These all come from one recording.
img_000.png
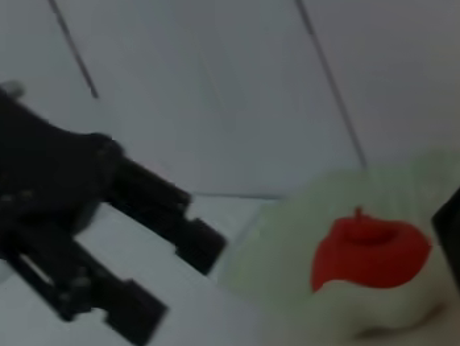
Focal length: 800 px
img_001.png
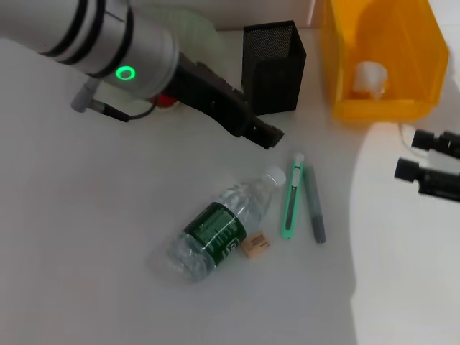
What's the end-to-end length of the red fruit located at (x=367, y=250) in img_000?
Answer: I'd guess 0.074 m.
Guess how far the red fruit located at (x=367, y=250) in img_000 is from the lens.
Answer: 0.501 m, roughly.
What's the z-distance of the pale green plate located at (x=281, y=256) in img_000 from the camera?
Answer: Close to 0.592 m.
